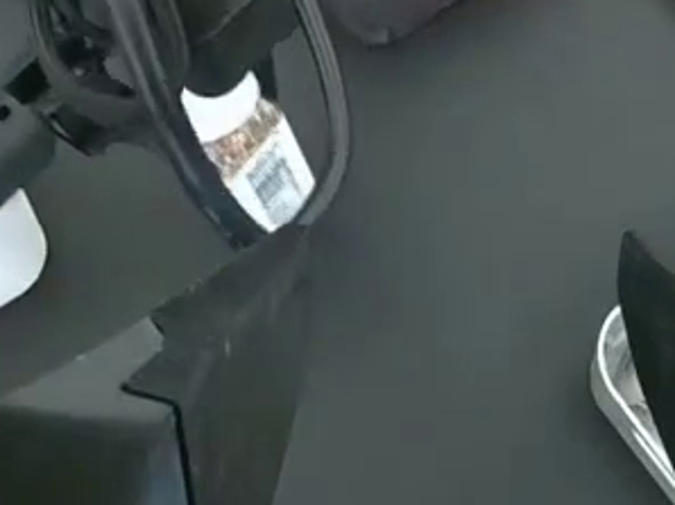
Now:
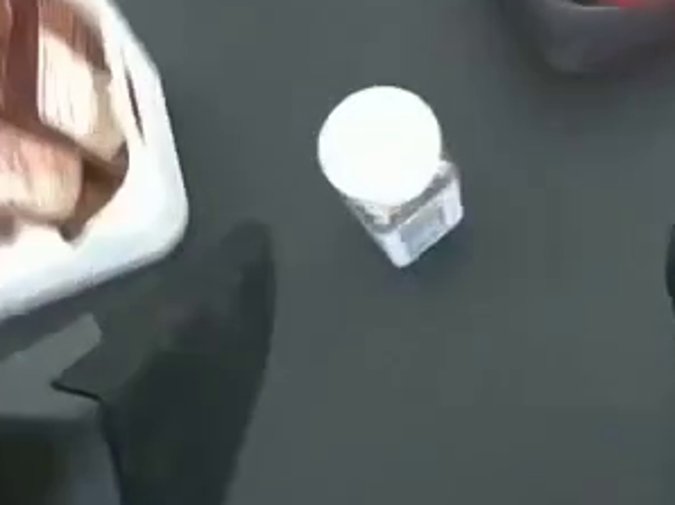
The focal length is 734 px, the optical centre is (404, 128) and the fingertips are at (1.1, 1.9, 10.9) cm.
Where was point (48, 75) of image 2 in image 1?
out of view
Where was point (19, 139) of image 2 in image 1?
out of view
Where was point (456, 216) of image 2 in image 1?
[308, 184]
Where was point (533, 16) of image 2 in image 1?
[331, 0]
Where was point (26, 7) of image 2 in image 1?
out of view
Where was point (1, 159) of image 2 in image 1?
out of view
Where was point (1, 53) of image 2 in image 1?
out of view
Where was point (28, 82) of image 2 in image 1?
out of view
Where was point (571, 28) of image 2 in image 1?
[366, 2]
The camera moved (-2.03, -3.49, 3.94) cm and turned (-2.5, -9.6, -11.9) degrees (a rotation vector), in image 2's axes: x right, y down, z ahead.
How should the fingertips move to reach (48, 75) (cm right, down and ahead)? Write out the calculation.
Same point in image 1: out of view, so can't triangulate
Depth by eye ≈ 30.4 cm
Right of the camera = (x − centre x) × depth / focal length = (48 − 404) × 30.4 / 734 = -14.7 cm
Down from the camera = (y − centre y) × depth / focal length = (75 − 128) × 30.4 / 734 = -2.2 cm
Offset = (right, down, depth) − fingertips = (-14.7, -2.2, 30.4) − (1.1, 1.9, 10.9) = (-15.8, -4.1, 19.5) cm
Between the fingers? no
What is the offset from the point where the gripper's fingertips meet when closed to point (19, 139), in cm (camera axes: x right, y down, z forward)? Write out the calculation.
Same point in image 1: out of view, so can't triangulate
Depth by eye ≈ 31.0 cm
Right of the camera = (x − centre x) × depth / focal length = (19 − 404) × 31.0 / 734 = -16.3 cm
Down from the camera = (y − centre y) × depth / focal length = (139 − 128) × 31.0 / 734 = 0.5 cm
Offset = (right, down, depth) − fingertips = (-16.3, 0.5, 31.0) − (1.1, 1.9, 10.9) = (-17.4, -1.4, 20.1) cm
Between the fingers? no
